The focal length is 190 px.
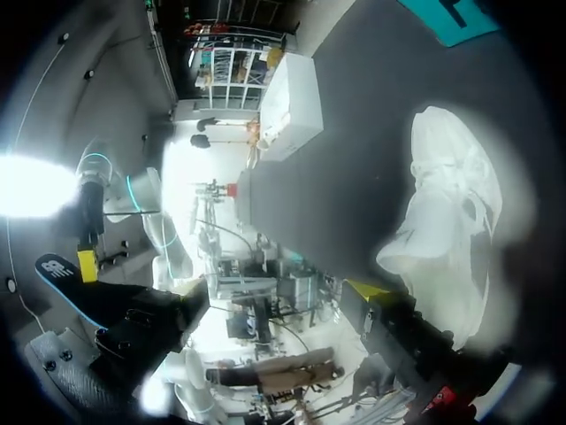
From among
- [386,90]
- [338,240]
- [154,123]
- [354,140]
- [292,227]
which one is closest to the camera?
[386,90]

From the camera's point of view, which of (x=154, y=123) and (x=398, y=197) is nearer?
(x=398, y=197)

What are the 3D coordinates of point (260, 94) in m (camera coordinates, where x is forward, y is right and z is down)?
(4.287, -0.462, -3.246)

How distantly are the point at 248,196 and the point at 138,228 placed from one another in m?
3.418

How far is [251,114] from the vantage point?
4.731 metres

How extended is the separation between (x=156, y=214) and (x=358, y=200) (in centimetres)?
49.4

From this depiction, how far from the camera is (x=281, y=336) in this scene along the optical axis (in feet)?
11.530

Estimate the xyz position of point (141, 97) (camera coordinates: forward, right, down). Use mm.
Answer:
(2694, -2996, -2581)

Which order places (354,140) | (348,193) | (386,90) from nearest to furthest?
(386,90), (354,140), (348,193)

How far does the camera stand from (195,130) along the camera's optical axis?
4.417 m

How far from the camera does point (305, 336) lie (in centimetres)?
236.6

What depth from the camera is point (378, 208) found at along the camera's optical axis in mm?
301

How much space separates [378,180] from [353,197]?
0.082m

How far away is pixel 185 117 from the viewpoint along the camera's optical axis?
4316 millimetres

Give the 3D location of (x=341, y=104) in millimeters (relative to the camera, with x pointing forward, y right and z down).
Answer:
(368, 152, -261)

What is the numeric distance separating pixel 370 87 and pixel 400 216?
0.253 m

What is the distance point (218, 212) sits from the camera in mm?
4349

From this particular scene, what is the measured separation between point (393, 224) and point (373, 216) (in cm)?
5.1

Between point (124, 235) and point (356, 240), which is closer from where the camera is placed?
point (356, 240)

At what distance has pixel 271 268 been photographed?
2.709m

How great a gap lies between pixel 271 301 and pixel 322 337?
0.840m

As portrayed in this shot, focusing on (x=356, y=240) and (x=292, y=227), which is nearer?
(x=356, y=240)

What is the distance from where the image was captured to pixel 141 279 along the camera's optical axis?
3.271 meters
